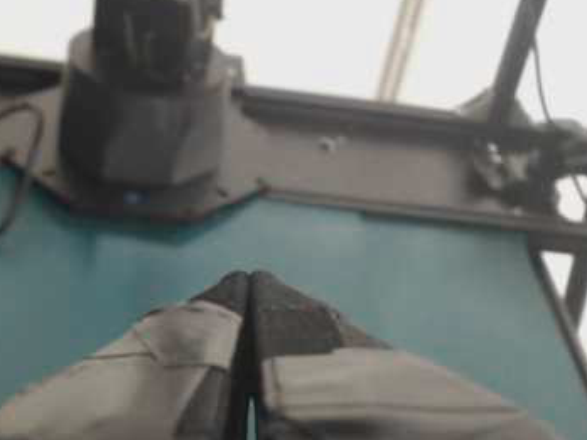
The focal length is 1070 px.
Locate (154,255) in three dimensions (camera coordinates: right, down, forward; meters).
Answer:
(-0.094, 0.024, 0.721)

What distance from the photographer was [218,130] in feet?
2.597

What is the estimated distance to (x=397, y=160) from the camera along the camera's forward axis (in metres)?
0.891

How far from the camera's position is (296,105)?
0.938 m

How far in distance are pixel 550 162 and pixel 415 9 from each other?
20.43 inches

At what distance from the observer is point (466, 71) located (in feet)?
4.640

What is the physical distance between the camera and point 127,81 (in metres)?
0.735

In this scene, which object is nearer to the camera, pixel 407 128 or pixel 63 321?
pixel 63 321

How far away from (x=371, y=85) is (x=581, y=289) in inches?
26.93

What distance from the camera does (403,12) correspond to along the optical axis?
4.518 ft

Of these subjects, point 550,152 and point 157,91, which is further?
point 550,152

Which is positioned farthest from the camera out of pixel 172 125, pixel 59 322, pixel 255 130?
pixel 255 130

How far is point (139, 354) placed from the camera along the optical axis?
102 mm

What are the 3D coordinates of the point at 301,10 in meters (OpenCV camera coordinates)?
(0.009, -0.265, 1.371)

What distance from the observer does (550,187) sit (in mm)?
899

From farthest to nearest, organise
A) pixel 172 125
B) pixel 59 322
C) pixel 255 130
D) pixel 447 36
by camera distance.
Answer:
pixel 447 36, pixel 255 130, pixel 172 125, pixel 59 322

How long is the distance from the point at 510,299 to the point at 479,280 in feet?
0.084

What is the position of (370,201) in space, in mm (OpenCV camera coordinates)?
(59, -14, 827)

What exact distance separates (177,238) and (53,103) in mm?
178

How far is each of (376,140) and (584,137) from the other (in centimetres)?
17.0

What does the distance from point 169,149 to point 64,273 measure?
124 mm

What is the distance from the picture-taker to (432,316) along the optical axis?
2.363 feet
